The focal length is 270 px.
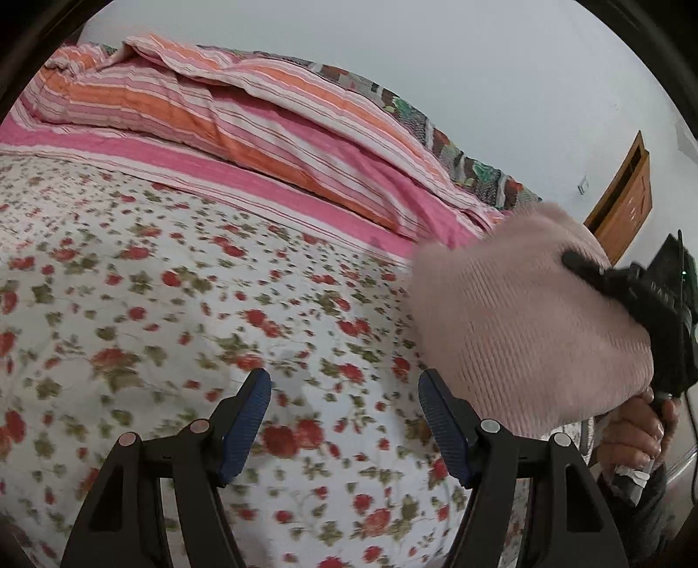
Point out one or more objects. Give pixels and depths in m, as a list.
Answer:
- flowered bedspread (174,306): 0.167 m

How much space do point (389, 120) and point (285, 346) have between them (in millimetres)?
461

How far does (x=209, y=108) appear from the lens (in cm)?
28.4

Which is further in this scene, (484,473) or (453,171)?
(453,171)

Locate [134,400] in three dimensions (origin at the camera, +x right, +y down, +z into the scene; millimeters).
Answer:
(-114, 53, 106)

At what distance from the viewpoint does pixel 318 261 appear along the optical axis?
13.23 inches

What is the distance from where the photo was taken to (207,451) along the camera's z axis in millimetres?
65

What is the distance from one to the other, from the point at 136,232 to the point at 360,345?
0.245 metres

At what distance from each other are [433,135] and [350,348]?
1.861ft

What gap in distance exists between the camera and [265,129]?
0.331 metres

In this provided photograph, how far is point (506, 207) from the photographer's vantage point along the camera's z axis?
60.0 cm

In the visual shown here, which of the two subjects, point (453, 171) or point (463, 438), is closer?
point (463, 438)

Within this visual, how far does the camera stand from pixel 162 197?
253mm

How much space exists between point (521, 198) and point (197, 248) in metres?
0.766

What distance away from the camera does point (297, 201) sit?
0.386 metres

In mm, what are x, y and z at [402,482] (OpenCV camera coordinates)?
(41, 127, 157)

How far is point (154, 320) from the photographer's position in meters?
0.148

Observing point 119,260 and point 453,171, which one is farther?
point 453,171
